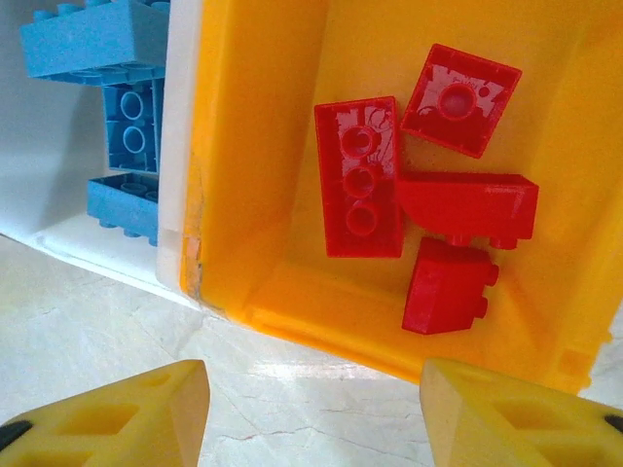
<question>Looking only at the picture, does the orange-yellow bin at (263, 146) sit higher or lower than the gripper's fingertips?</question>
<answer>In the picture, the orange-yellow bin at (263, 146) appears higher than the gripper's fingertips.</answer>
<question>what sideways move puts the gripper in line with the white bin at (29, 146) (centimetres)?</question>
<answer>Looks like 14 centimeters to the left.</answer>
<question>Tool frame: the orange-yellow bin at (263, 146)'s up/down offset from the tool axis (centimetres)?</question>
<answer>Target offset 4 centimeters up.</answer>
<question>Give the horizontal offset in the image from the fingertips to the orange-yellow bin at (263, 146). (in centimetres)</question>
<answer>Should be 2 centimeters to the left.</answer>
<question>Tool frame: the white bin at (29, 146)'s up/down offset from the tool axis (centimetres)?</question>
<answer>Jog 3 centimeters up.</answer>
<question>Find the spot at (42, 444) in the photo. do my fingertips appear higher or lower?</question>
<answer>In the photo, the fingertips appear higher than the spot at (42, 444).</answer>
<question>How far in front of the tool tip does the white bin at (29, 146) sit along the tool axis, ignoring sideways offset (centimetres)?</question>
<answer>11 centimeters in the pointing direction.</answer>
